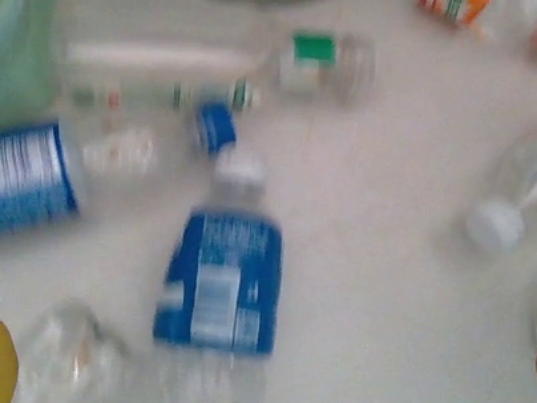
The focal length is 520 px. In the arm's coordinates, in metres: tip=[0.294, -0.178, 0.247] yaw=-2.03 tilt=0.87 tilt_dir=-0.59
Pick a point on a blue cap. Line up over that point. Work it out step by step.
Blue cap: pixel (214, 119)
Going straight down, the gripper lands at: (219, 368)
Error right in the image ≈ -0.008 m
Error up in the image ≈ 0.134 m
Image right, in the arm's axes = (cos(yaw), sin(yaw)) = (cos(-2.03), sin(-2.03)) = (-0.443, -0.896)
Image up, in the arm's axes = (-sin(yaw), cos(yaw)) = (0.896, -0.443)
Move = error right × image right + error up × image up = -0.008 × (-0.443, -0.896) + 0.134 × (0.896, -0.443) = (0.124, -0.052) m
New position = tip + move = (0.294, -0.178) + (0.124, -0.052) = (0.418, -0.230) m
Length of the move = √(0.124² + (-0.052)²) = 0.134 m
Lined up to begin with (within 0.02 m)? 0.134 ≥ 0.02, so no
